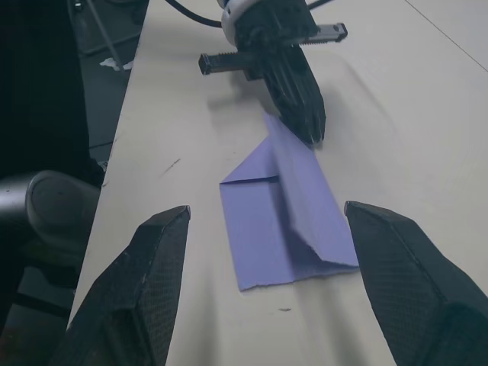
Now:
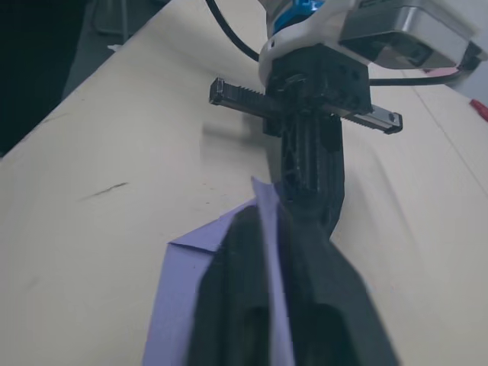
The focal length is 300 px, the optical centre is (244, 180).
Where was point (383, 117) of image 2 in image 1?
[330, 30]
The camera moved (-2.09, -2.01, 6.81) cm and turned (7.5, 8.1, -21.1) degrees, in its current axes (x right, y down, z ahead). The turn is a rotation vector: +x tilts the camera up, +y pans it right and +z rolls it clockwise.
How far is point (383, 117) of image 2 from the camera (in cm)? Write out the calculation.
Same point in image 1: (330, 30)
Lens distortion: small
Corrected for the turn = (330, 30) rotated by (-7.5, -8.1, 21.1) degrees = (320, 110)
Shift in x = 320 − 383 = -63 px
Pixels from centre = 320 − 244 = 76 px
Depth = (focal length × move right − pixels from centre × move ahead) ÷ shift = (300 × (-2.09) − 76 × 6.81) ÷ (-63) = (-627 − 517.56) ÷ (-63) = -1144.56 ÷ (-63) = 18.2 cm
